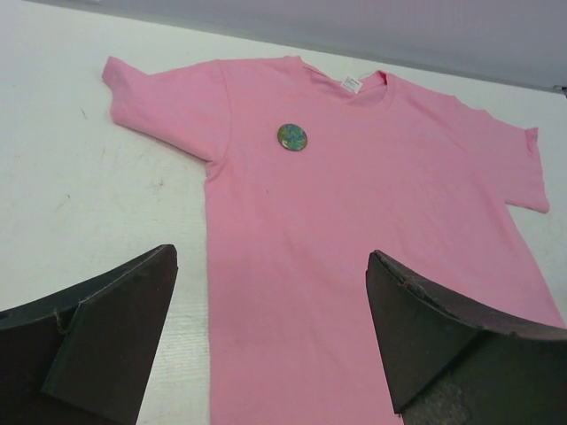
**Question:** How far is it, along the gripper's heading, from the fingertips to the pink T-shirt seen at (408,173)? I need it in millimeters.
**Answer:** roughly 295 mm

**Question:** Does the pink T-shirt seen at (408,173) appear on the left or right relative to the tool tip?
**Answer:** right

